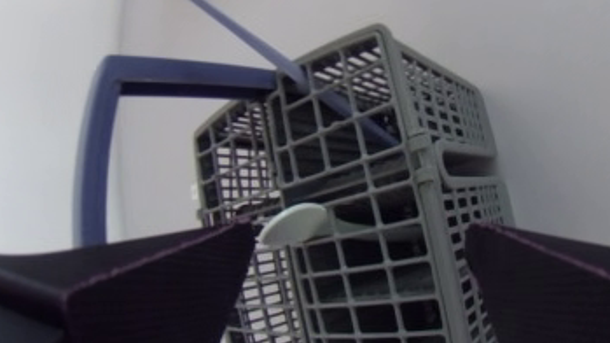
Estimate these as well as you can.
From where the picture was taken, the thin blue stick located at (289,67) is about 17.3 centimeters away.
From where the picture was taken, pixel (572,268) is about 5.7 centimeters away.
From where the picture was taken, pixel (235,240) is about 9.8 centimeters away.
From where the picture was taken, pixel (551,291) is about 6.3 centimeters away.
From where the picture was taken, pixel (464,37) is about 24.3 centimeters away.
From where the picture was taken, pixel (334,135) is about 17.0 centimeters away.
